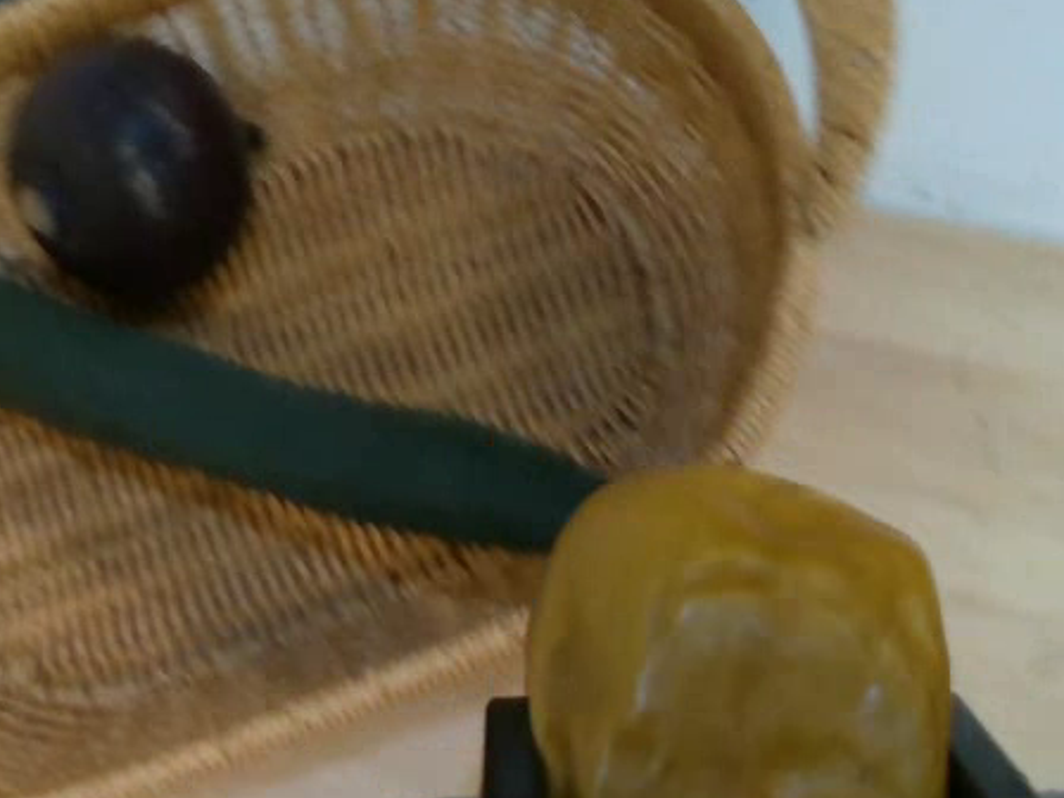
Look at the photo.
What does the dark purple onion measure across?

The dark purple onion is approximately 7.5 centimetres in width.

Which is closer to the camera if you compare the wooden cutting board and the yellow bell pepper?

Out of the wooden cutting board and the yellow bell pepper, closest to the camera is the yellow bell pepper.

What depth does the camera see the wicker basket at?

The depth of the wicker basket is 37.0 centimetres.

